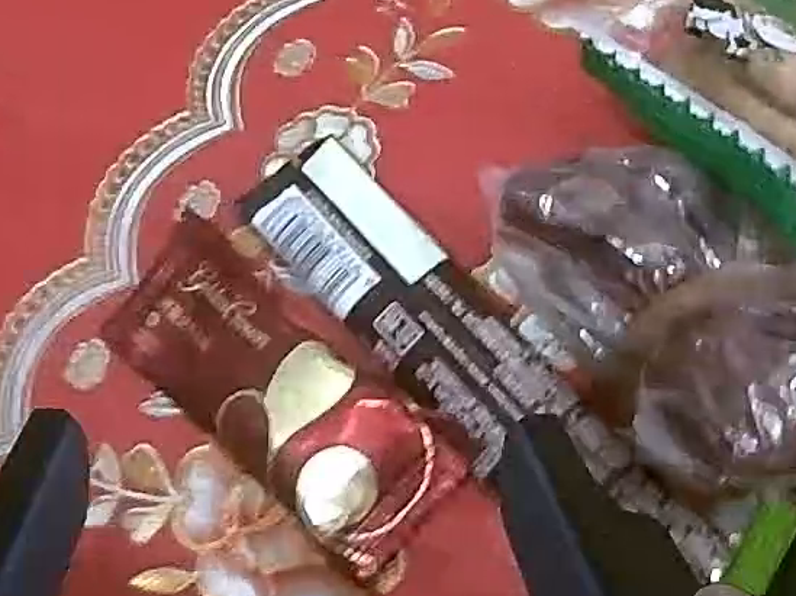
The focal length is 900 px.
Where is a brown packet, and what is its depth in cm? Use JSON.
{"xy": [209, 328], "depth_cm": 18.8}
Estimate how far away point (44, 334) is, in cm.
20.3
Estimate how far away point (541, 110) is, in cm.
18.9
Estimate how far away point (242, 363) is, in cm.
18.0
